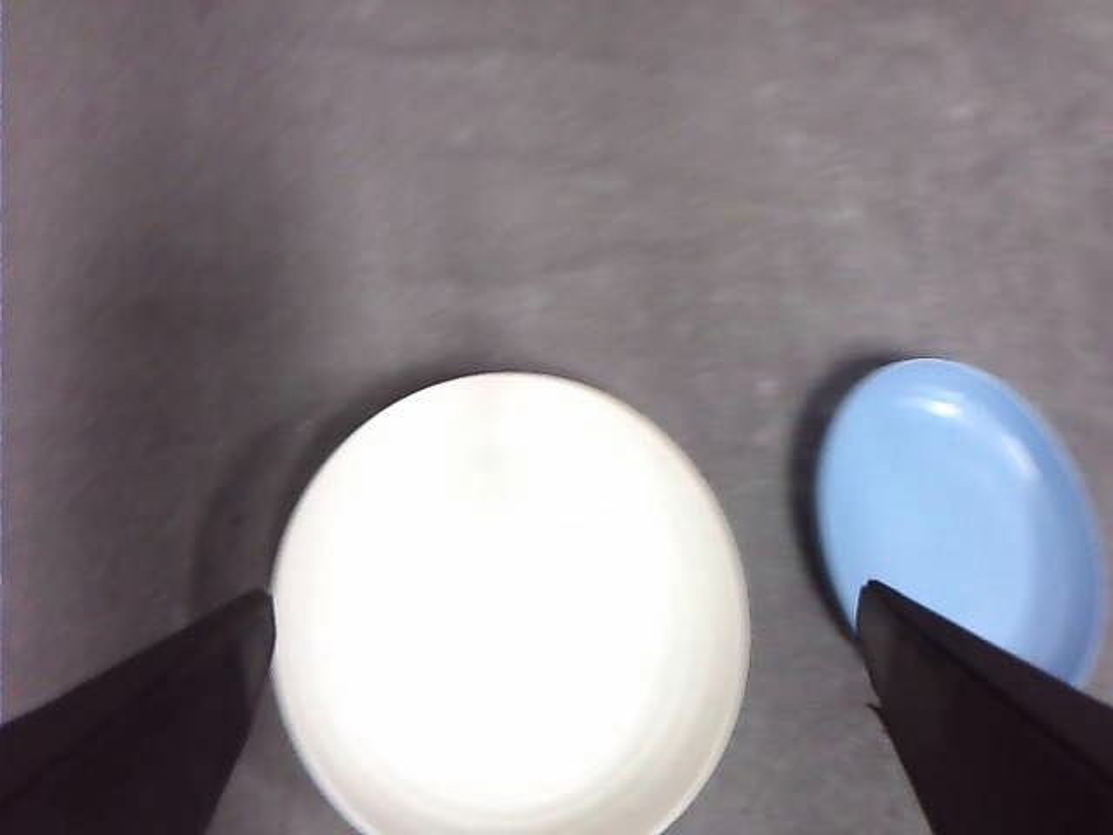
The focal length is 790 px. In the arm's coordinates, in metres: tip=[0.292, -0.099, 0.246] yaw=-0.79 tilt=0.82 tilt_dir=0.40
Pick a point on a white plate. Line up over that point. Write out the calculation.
White plate: at (512, 601)
Where the gripper would land: (369, 691)
Error right in the picture ≈ 0.059 m
Error up in the picture ≈ 0.038 m
Picture right, in the arm's axes = (cos(yaw), sin(yaw)) = (cos(-0.79), sin(-0.79)) = (0.704, -0.710)
Picture up, in the arm's axes = (-sin(yaw), cos(yaw)) = (0.710, 0.704)
Move = error right · picture right + error up · picture up = 0.059 · (0.704, -0.710) + 0.038 · (0.710, 0.704) = (0.069, -0.015) m
Goal = tip + move = (0.292, -0.099) + (0.069, -0.015) = (0.361, -0.114) m
Length of the move = √(0.069² + (-0.015)²) = 0.071 m
Lined up already (within 0.02 m)? 0.071 ≥ 0.02, so no
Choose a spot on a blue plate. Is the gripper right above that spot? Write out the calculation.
Blue plate: at (955, 515)
Where the gripper would land: (369, 691)
Error right in the picture ≈ 0.319 m
Error up in the picture ≈ 0.099 m
Picture right, in the arm's axes = (cos(yaw), sin(yaw)) = (cos(-0.79), sin(-0.79)) = (0.704, -0.710)
Picture up, in the arm's axes = (-sin(yaw), cos(yaw)) = (0.710, 0.704)
Move = error right · picture right + error up · picture up = 0.319 · (0.704, -0.710) + 0.099 · (0.710, 0.704) = (0.295, -0.157) m
Goal = tip + move = (0.292, -0.099) + (0.295, -0.157) = (0.587, -0.256) m
Length of the move = √(0.295² + (-0.157)²) = 0.334 m
Lined up (within 0.02 m)? 0.334 ≥ 0.02, so no
